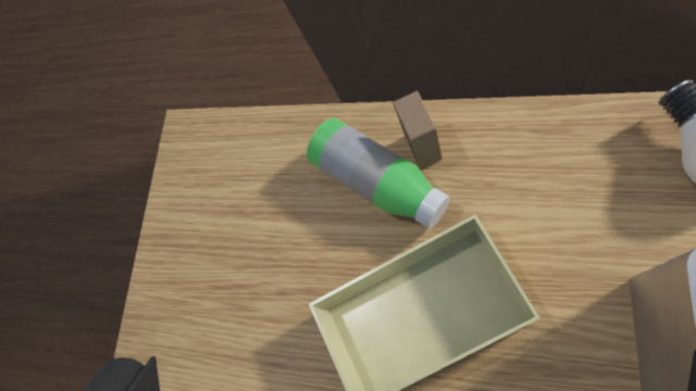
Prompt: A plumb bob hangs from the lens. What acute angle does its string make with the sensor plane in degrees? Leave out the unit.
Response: 67

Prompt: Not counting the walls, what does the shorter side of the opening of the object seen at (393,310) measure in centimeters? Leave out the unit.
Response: 7.8

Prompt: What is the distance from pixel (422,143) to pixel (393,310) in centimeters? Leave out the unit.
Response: 13.4

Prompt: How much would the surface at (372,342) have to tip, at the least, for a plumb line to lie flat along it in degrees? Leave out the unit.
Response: 90

